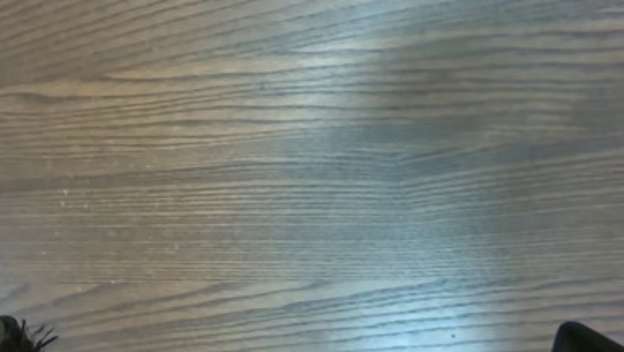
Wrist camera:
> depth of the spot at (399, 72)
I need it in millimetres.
323 millimetres
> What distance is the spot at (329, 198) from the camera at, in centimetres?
36 centimetres
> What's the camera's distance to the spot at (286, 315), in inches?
15 inches
